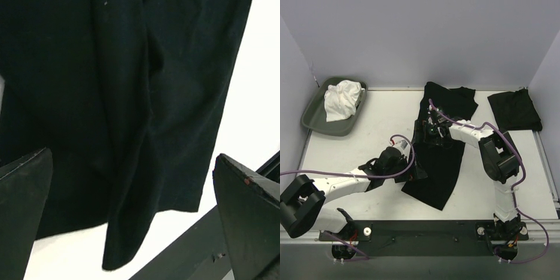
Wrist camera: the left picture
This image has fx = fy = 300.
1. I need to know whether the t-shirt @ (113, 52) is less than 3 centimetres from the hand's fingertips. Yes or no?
No.
